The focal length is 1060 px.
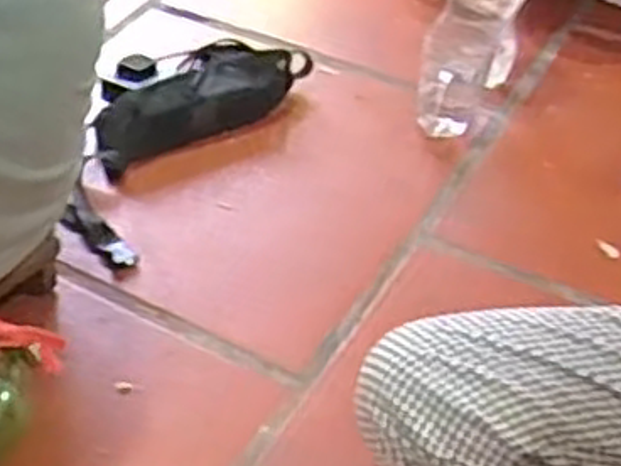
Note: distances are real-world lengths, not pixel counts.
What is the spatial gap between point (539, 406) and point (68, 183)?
1.350 ft

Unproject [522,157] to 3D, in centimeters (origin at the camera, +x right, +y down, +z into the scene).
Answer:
(24.1, -8.7, 132.5)

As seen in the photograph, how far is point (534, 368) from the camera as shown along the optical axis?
0.81 m

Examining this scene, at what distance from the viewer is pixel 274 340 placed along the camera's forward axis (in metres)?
1.05

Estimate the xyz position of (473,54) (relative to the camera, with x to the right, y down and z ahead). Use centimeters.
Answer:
(18.0, -20.3, 128.3)

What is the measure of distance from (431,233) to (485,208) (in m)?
0.08

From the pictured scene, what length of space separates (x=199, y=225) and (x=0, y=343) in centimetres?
33.9

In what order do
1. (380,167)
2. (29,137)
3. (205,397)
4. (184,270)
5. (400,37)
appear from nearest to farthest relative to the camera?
1. (29,137)
2. (205,397)
3. (184,270)
4. (380,167)
5. (400,37)

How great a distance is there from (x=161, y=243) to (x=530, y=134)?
484mm

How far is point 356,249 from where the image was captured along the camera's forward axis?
1.14 meters

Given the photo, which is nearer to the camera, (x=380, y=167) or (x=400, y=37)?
(x=380, y=167)

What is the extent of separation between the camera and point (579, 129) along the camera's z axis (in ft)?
4.45

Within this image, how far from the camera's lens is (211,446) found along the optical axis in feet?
3.10

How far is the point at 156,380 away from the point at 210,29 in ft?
2.17

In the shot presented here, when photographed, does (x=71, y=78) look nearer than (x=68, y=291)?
Yes

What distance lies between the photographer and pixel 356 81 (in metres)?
1.40

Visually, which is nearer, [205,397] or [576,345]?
[576,345]

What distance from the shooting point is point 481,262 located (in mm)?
1182

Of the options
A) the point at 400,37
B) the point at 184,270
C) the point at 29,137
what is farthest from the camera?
the point at 400,37

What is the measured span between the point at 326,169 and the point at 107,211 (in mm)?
255

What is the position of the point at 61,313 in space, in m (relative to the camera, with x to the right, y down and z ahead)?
(-0.252, 0.081, 1.052)

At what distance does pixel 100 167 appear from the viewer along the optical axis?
1.23m

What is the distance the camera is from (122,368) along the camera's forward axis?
1001 mm
